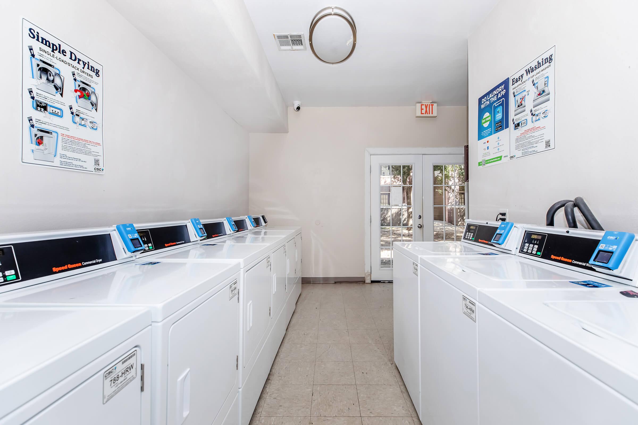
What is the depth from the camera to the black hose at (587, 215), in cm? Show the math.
Opposite edges: (576, 197), (598, 230)
Physical size parallel to the image plane ≈ 16.9 cm
Size in the image = √((598 - 576)² + (230 - 197)²) = 40 px
Focal length ≈ 260 px
Depth = focal length × physical size / size in the image = 260 × 16.9 / 40 = 109.8 cm
